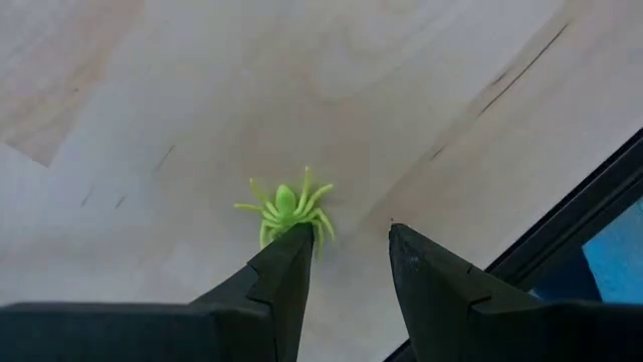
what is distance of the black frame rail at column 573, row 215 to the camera Close to 11 centimeters.
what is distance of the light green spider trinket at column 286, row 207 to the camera Close to 10 centimeters.
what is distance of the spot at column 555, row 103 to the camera Close to 10 centimeters.
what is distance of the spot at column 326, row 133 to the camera Close to 10 centimeters.
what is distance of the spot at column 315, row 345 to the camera Close to 13 centimeters.
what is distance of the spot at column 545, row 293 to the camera Close to 12 centimeters.
